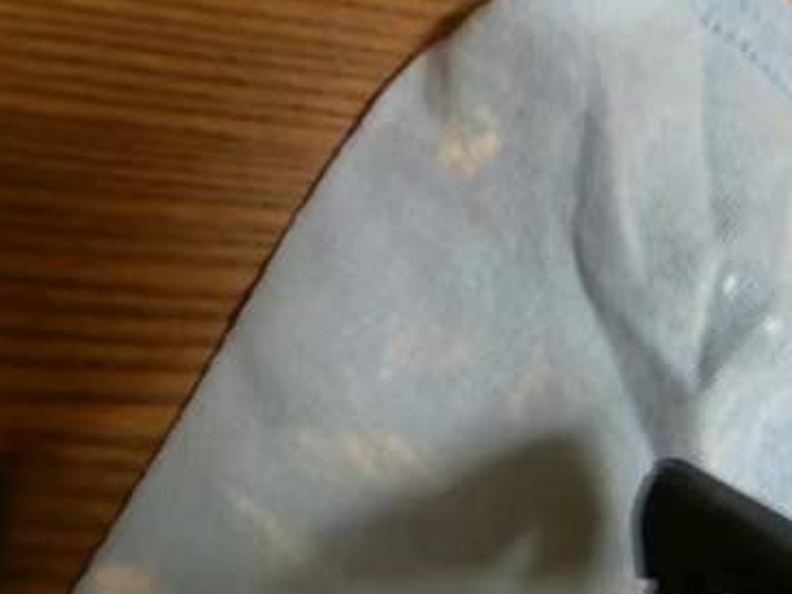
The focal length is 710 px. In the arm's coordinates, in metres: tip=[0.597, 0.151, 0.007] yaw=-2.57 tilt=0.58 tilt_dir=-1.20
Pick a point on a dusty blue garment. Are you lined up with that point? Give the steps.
Dusty blue garment: at (634, 259)
Where the gripper would land: (308, 463)
Offset right in the picture ≈ 0.049 m
Offset up in the picture ≈ 0.032 m
Picture right, in the arm's axes = (cos(yaw), sin(yaw)) = (cos(-2.57), sin(-2.57)) = (-0.841, -0.541)
Picture up, in the arm's axes = (-sin(yaw), cos(yaw)) = (0.541, -0.841)
Move = offset right × picture right + offset up × picture up = 0.049 × (-0.841, -0.541) + 0.032 × (0.541, -0.841) = (-0.024, -0.053) m
Goal = tip + move = (0.597, 0.151) + (-0.024, -0.053) = (0.573, 0.098) m
Length of the move = √((-0.024)² + (-0.053)²) = 0.058 m
Lined up (within 0.02 m)? 0.058 ≥ 0.02, so no
